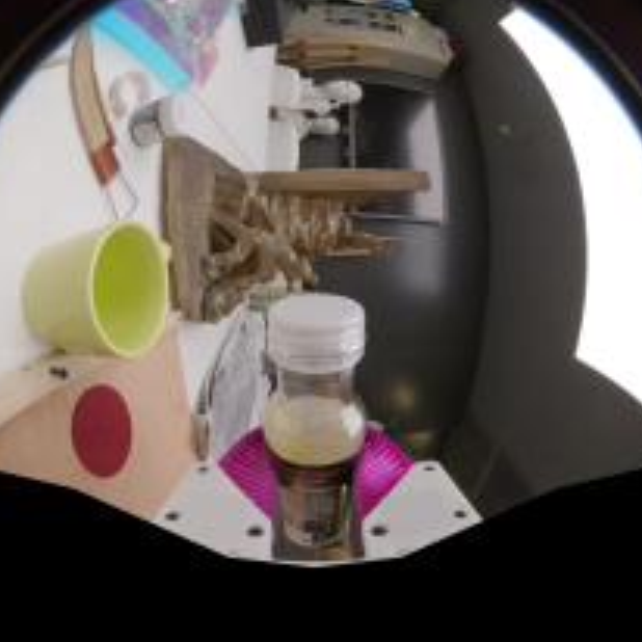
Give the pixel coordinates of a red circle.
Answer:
(91,425)

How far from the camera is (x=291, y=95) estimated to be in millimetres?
1183

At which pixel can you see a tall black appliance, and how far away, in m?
(428,310), 2.494 m

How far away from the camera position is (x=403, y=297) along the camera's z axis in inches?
97.00

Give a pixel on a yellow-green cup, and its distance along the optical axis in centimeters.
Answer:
[98, 285], 14.9 centimeters

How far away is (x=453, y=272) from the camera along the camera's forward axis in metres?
2.389

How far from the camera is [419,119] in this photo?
1920 mm

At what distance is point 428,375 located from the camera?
2.689 m

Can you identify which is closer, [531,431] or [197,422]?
[197,422]

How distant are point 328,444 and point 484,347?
3.011 m

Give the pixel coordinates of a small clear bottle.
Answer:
(316, 425)

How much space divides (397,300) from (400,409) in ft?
3.997

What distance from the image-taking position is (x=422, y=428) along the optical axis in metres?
2.886

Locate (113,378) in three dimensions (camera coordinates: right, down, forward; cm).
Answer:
(-19.8, 5.6, 19.9)

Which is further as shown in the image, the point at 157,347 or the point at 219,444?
the point at 219,444

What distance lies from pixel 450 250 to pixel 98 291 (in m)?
2.670

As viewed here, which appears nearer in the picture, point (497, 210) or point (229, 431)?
point (229, 431)

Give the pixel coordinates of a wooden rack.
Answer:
(263, 222)

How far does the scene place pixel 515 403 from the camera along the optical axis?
1.928 m

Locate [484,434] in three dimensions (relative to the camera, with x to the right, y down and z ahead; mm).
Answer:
(1783, 1236, 2369)

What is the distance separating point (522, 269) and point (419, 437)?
226.7 cm

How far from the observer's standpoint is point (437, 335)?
2563 mm
